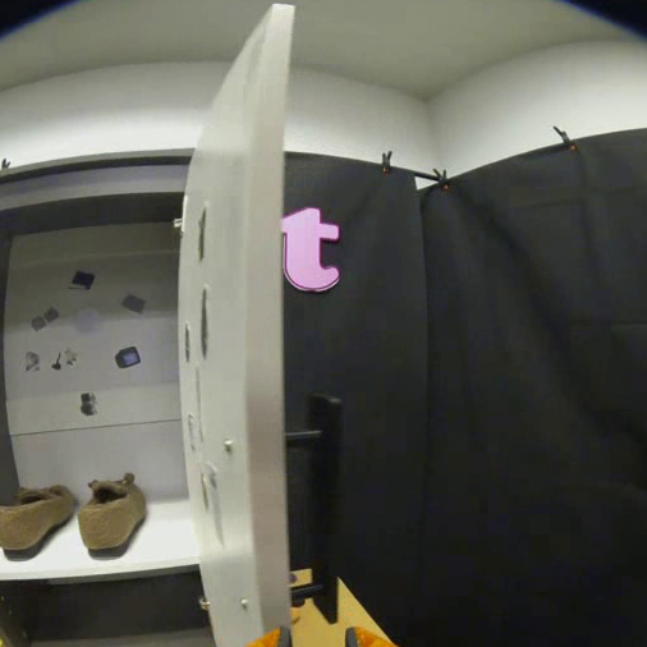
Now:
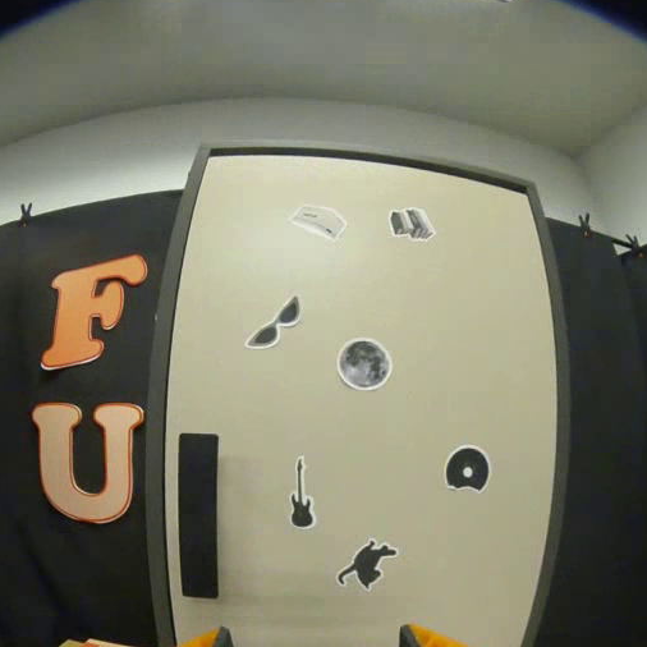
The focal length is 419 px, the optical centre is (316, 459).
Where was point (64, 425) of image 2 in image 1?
out of view
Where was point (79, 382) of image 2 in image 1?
out of view
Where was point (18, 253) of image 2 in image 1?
out of view
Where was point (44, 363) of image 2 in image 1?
out of view
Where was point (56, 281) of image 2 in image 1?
out of view
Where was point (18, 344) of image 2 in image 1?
out of view
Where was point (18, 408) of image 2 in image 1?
out of view
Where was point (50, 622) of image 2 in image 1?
out of view
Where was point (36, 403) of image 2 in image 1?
out of view
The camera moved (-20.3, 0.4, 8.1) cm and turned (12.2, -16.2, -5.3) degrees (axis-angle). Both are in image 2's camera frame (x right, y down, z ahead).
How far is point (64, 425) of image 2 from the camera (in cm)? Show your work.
In image 1: out of view, so can't triangulate
Depth by eye ≈ 81.9 cm
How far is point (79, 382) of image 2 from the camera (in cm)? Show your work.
In image 1: out of view, so can't triangulate
Depth by eye ≈ 82.0 cm
